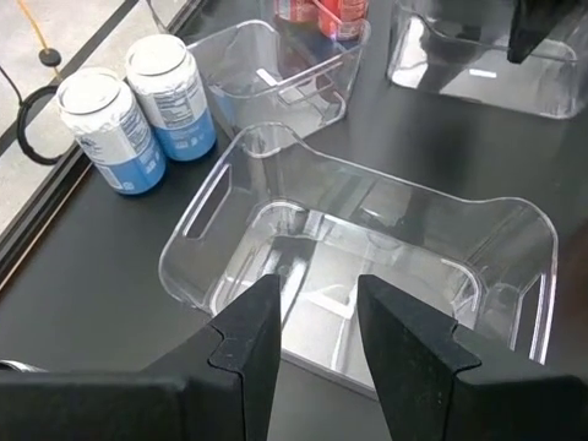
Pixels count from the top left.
### Estimate the distance from the camera to the light blue can at (x=164, y=79). In m, please.
Depth: 0.353 m.

### vertical offset of the light blue can at (x=164, y=79) from the tool axis in the tool frame? In m, please.
0.057 m up.

### Must the end effector translate rightward to align with the light blue can at (x=164, y=79)?
no

